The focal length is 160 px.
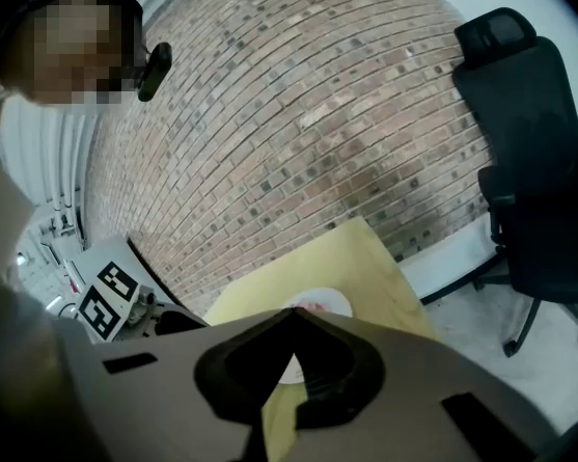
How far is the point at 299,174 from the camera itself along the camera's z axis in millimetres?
600

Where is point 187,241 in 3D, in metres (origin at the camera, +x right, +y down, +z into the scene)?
(-0.639, 0.066, 0.889)

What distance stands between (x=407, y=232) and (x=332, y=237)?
43.1 cm

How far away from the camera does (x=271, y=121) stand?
1.753 feet

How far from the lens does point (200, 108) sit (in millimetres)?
551

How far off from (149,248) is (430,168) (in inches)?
72.02

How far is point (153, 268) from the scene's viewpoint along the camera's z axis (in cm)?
114.7

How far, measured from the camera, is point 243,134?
574mm

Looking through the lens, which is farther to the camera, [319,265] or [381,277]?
[319,265]

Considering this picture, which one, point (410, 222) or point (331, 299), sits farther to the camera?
point (410, 222)

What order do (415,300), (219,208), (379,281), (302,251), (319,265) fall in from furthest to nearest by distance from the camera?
(219,208), (302,251), (319,265), (379,281), (415,300)

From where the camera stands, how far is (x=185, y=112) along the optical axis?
56.9 cm

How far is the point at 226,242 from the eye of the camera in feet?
2.682

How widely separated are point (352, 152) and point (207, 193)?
0.683 m

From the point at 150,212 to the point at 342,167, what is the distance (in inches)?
47.17

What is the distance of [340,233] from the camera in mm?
417

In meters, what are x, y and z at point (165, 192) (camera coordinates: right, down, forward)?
(-0.729, -0.225, 0.776)

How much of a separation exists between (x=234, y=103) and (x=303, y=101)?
28.9 cm

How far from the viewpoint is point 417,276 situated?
2.035ft

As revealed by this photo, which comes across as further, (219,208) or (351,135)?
(219,208)

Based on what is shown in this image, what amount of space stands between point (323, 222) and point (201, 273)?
2.867ft

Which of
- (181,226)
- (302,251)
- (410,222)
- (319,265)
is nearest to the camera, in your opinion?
(319,265)

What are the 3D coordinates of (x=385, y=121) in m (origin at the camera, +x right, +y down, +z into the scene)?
(0.350, -0.399, 0.445)
